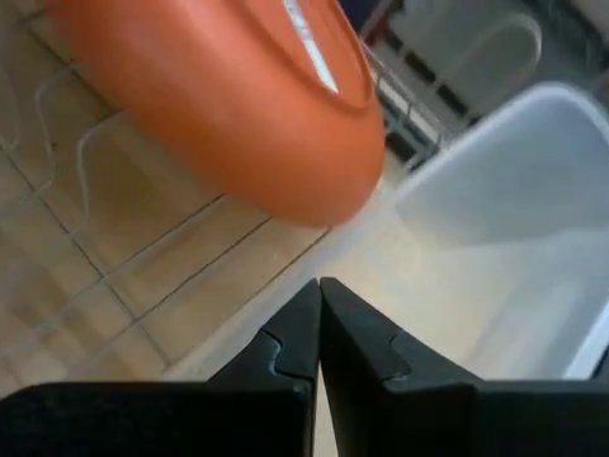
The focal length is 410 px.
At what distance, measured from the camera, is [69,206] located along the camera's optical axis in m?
0.22

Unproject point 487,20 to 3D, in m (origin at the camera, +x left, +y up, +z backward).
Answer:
(-0.753, 0.853, -1.703)

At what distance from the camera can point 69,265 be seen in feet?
0.69

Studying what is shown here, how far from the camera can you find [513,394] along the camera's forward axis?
35 millimetres

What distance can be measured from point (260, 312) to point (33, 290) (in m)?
0.12

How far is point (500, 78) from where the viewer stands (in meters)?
1.60

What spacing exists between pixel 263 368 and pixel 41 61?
269 millimetres

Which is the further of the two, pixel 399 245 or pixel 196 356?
pixel 399 245

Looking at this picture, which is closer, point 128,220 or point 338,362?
point 338,362

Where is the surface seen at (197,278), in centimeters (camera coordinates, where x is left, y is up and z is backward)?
(5.9, -2.8, -22.7)

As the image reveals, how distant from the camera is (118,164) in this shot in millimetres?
236

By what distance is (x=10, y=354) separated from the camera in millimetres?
190

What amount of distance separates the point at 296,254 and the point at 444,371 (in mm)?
187

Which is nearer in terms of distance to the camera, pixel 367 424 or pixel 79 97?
pixel 367 424

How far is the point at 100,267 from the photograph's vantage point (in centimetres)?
21.5

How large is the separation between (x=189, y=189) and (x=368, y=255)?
11.5 centimetres

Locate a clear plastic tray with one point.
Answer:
(547, 217)

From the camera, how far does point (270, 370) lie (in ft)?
0.20
